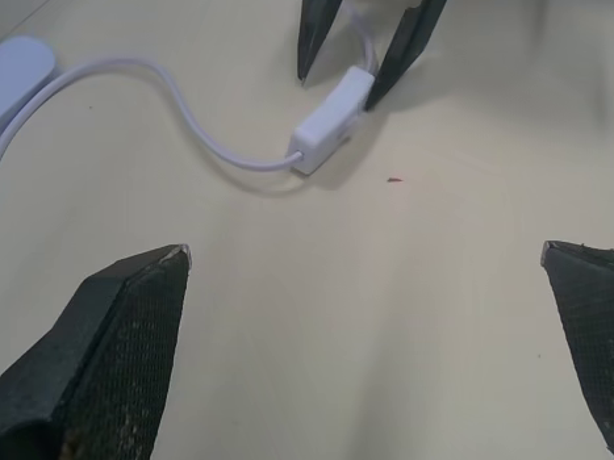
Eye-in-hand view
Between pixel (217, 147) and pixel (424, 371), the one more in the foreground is pixel (424, 371).
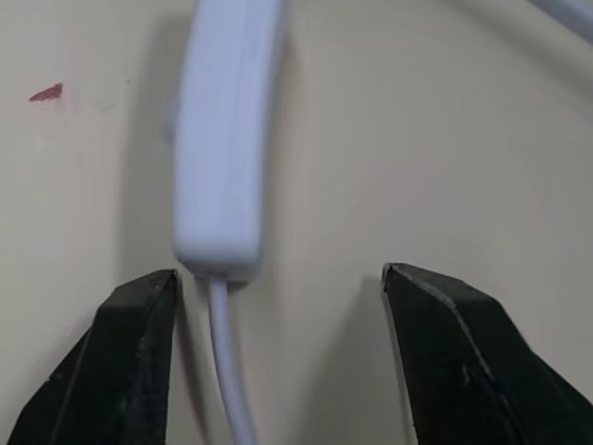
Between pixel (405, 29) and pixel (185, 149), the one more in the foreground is pixel (185, 149).
